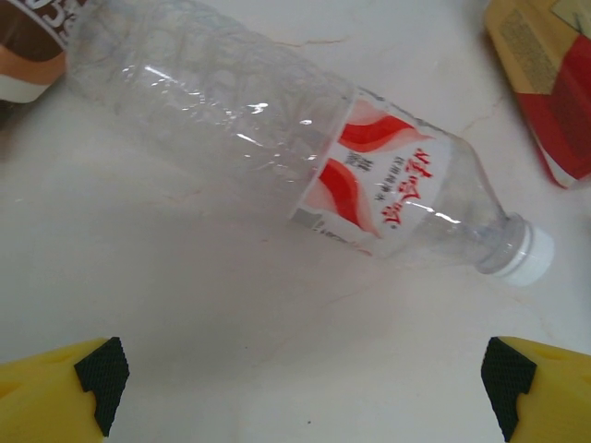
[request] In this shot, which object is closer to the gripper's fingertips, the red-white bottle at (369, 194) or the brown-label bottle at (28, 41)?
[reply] the red-white bottle
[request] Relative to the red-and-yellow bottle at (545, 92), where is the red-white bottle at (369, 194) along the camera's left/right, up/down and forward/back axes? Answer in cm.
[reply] left 12.7 cm / down 7.0 cm / back 8.3 cm
